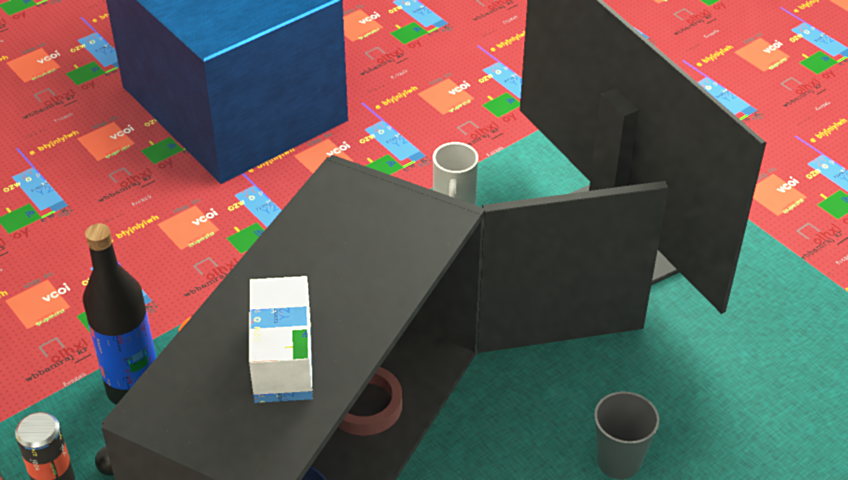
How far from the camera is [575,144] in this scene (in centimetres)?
207.8

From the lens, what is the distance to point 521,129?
10.986 feet

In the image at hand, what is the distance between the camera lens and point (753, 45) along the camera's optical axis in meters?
3.588

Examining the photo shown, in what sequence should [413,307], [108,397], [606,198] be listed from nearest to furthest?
[413,307], [606,198], [108,397]

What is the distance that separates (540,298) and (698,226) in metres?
0.235

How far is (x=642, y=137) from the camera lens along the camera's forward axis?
1.904 meters

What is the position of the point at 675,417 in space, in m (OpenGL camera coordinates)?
(0.341, -0.241, -1.863)

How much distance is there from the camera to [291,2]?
3089 mm

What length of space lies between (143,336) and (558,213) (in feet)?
1.852

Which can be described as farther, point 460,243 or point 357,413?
point 357,413

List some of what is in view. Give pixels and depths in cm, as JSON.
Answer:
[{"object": "monitor", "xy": [643, 133], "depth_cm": 189.8}, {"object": "mug", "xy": [456, 171], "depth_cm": 207.1}]

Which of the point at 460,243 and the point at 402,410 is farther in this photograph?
the point at 402,410

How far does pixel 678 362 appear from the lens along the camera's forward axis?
1.931 meters

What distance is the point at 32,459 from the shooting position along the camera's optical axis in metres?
1.684

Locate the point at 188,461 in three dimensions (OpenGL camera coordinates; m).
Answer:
(-0.252, -0.237, -1.469)

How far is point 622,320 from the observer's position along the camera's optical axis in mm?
1948

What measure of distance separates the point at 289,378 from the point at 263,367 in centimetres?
3.4

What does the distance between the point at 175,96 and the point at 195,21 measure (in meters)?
0.218
